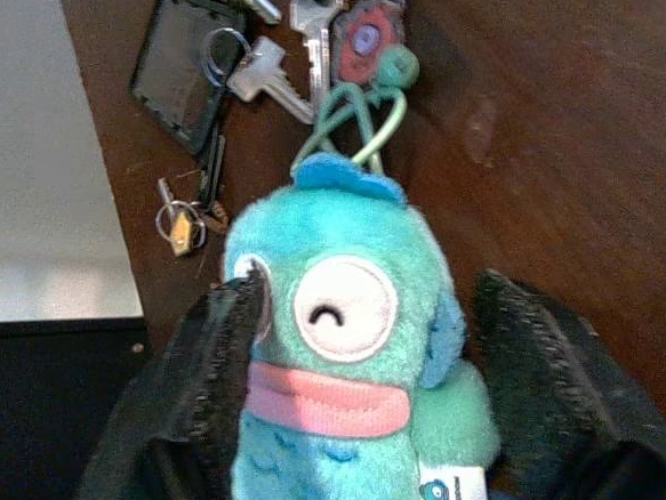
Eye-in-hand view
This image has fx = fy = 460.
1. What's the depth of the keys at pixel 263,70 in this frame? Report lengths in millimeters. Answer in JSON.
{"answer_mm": 173}
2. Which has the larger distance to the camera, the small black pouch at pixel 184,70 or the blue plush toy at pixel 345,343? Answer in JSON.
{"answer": "small black pouch"}
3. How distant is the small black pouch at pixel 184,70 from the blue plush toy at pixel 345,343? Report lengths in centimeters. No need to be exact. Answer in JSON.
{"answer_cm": 16}
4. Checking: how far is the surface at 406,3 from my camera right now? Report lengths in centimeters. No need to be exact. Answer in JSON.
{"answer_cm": 13}
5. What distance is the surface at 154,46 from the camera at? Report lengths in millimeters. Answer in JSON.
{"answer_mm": 228}
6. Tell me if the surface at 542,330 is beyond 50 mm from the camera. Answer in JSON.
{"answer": true}
